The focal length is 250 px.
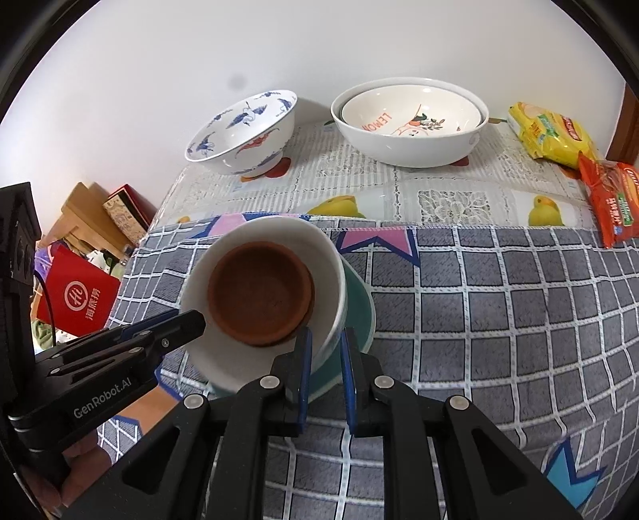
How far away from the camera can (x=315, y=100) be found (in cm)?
34.0

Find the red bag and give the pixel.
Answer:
(76, 296)

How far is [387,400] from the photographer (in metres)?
0.068

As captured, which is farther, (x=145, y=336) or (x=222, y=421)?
(x=145, y=336)

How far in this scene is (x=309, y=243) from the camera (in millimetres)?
172

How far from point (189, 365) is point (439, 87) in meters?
0.473

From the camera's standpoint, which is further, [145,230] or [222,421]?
[145,230]

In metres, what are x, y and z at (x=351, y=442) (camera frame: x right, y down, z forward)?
(0.019, 0.118, 0.141)

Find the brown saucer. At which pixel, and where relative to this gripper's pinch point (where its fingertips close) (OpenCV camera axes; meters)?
[259,296], offset (-0.046, -0.020, 0.036)

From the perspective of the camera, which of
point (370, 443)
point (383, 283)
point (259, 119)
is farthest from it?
point (259, 119)

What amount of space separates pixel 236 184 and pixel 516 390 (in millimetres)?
421

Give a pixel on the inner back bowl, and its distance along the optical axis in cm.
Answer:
(411, 116), 29.7 cm

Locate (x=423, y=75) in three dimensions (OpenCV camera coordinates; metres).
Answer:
(0.153, -0.306, 0.267)

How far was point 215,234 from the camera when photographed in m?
0.277

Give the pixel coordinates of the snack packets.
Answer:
(551, 131)

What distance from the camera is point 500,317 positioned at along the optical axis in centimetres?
16.5

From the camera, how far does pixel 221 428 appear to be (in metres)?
0.062

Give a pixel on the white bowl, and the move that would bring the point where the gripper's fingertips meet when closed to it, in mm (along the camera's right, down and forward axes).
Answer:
(264,235), offset (-46, -65, 50)

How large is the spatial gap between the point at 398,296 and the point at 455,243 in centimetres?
7.7

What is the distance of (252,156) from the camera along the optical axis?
274mm

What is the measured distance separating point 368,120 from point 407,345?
0.975 ft

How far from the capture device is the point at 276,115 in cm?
33.9
